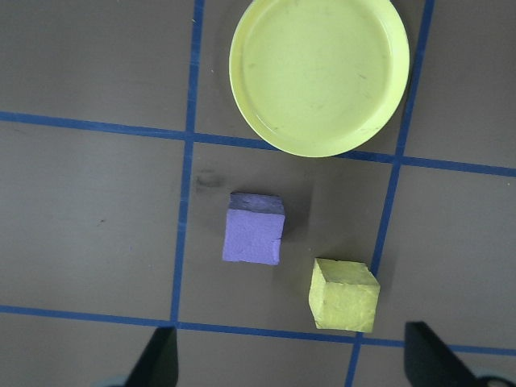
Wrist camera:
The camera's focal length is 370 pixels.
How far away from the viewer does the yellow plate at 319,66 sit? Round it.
Roughly 41 cm.

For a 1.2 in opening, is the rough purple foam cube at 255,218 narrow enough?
no

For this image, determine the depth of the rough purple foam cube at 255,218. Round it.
Looks like 38 cm.

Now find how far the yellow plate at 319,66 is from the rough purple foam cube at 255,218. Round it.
Around 18 cm.

